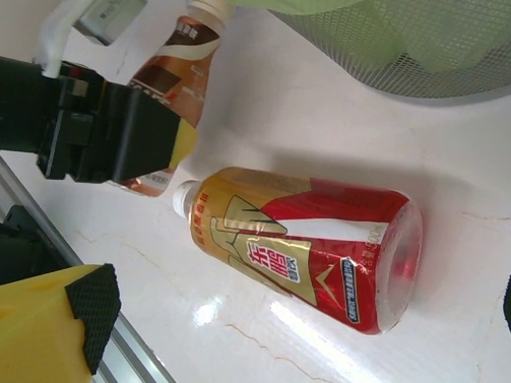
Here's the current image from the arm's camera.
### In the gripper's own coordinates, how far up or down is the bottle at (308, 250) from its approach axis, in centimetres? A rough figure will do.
down by 7 centimetres

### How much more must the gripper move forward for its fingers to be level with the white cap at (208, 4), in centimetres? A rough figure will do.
around 26 centimetres

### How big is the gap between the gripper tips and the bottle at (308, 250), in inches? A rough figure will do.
around 4 inches

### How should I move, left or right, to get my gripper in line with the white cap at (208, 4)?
left

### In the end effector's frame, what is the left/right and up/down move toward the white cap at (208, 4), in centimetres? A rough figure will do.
left by 8 centimetres, up by 3 centimetres

